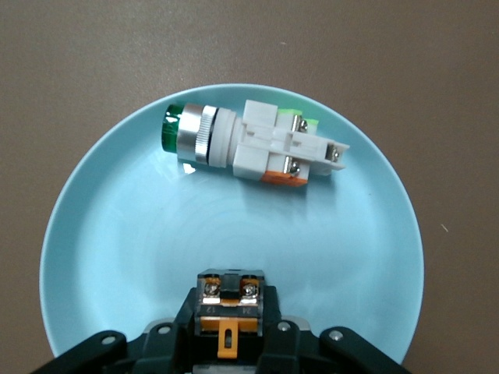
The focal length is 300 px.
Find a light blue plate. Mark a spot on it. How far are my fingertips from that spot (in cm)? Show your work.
Where the fingertips would meet: at (233, 304), depth ≈ 16.4 cm
Light blue plate: at (139, 222), depth ≈ 15.7 cm
Forward = object depth - fingertip depth = 15.7 - 16.4 = -0.7 cm
Right of the fingertips ≈ -4.8 cm
Down from the fingertips ≈ -4.5 cm
Total distance = √(forward² + right² + down²) = √((-0.7)² + (-4.8)² + (-4.5)²) = 6.6 cm
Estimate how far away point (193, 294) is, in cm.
14.8
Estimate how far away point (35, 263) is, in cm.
15.7
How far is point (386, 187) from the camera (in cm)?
15.6
